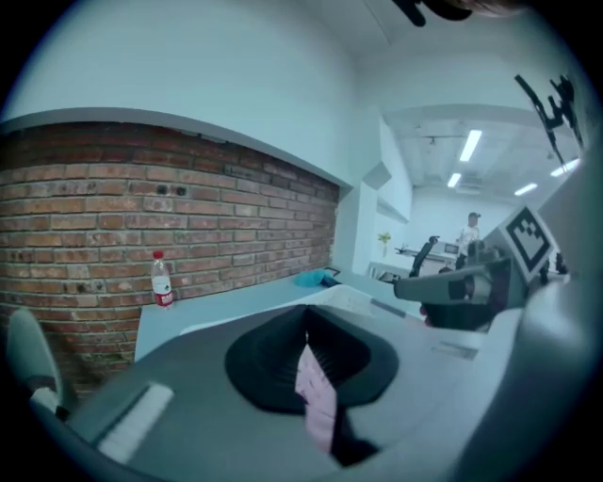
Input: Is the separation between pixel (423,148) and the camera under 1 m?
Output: No
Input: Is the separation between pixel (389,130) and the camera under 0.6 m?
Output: No
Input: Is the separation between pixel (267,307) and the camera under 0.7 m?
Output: Yes
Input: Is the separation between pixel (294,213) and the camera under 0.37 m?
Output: No
